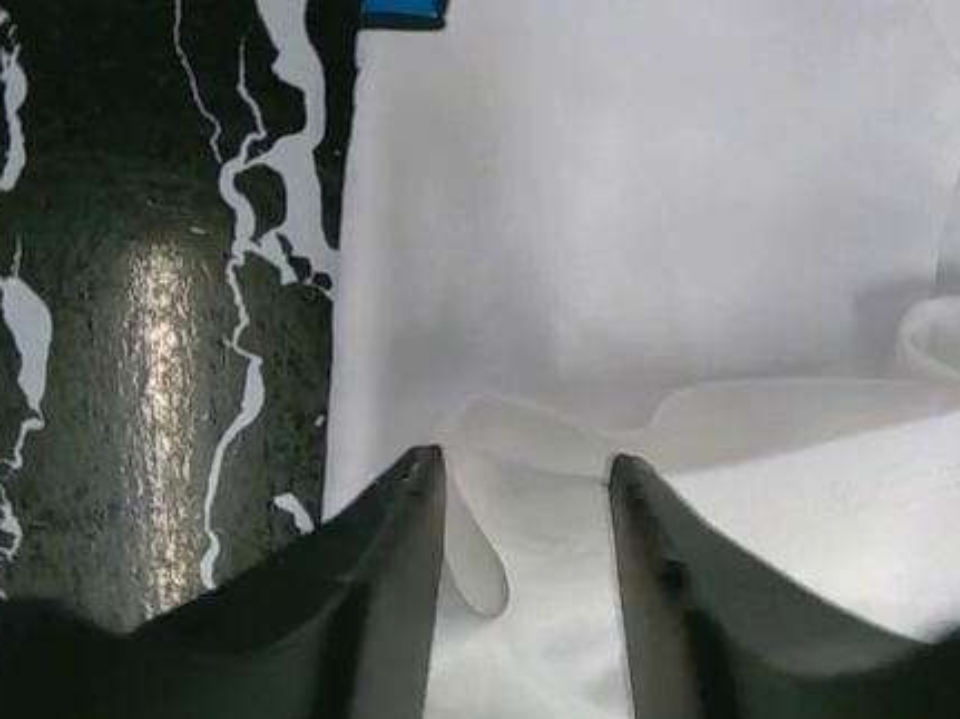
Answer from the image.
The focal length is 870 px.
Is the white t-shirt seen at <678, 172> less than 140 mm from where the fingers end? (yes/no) yes
